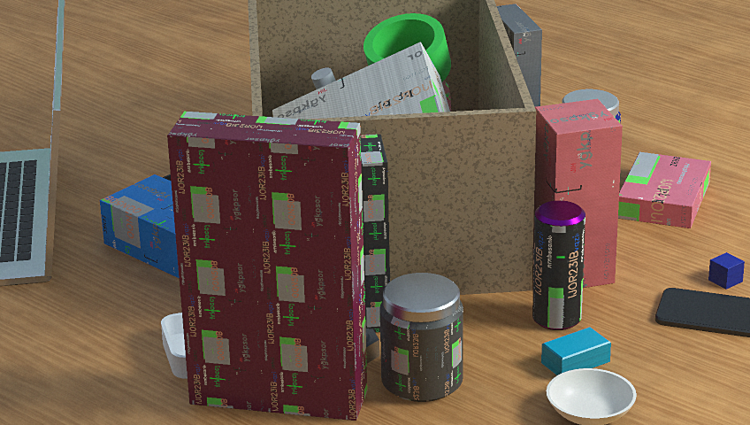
The range from the camera to the box at (664, 189) is 214 cm.
Of the cylinder at (323, 77) and the jar at (422, 336), the one farther from the camera is the cylinder.
The direct distance between the box at (664, 189) and the jar at (422, 336) works out to 50 cm.
The distance of point (394, 140) from the cylinder at (323, 77) is about 28 cm.
From the viewpoint of this photo, point (221, 157) is 166 cm away.
